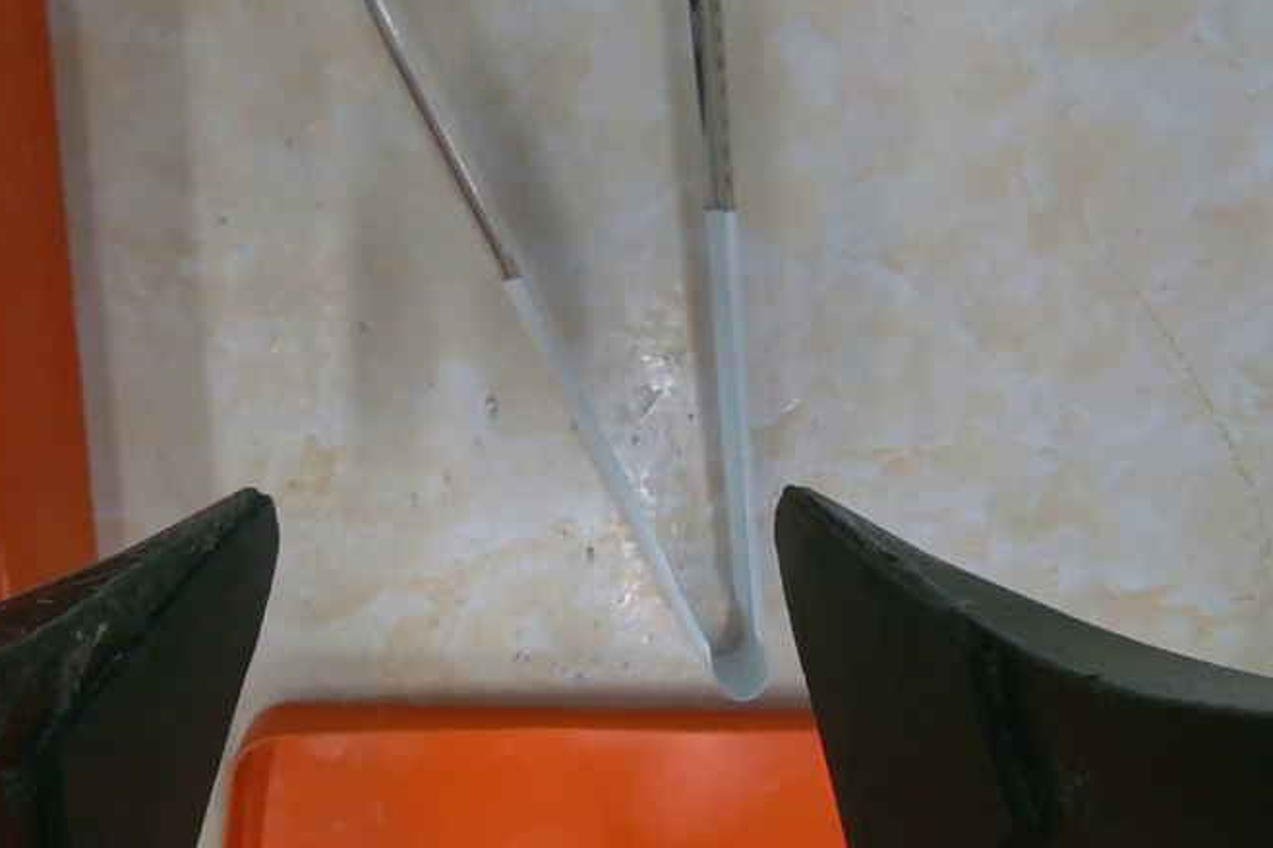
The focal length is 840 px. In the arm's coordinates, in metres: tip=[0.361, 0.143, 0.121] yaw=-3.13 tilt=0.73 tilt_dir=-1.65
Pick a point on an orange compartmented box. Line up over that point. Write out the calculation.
Orange compartmented box: at (356, 775)
Going straight down, the gripper lands at: (505, 407)
Error right in the picture ≈ -0.047 m
Error up in the picture ≈ -0.120 m
Picture right, in the arm's axes = (cos(yaw), sin(yaw)) = (cos(-3.13), sin(-3.13)) = (-1.000, -0.012)
Picture up, in the arm's axes = (-sin(yaw), cos(yaw)) = (0.012, -1.000)
Move = error right × picture right + error up × picture up = -0.047 × (-1.000, -0.012) + (-0.120) × (0.012, -1.000) = (0.046, 0.121) m
Target = tip + move = (0.361, 0.143) + (0.046, 0.121) = (0.407, 0.264) m
Length of the move = √(0.046² + 0.121²) = 0.129 m
Lined up before the move (within 0.02 m)? 0.129 ≥ 0.02, so no
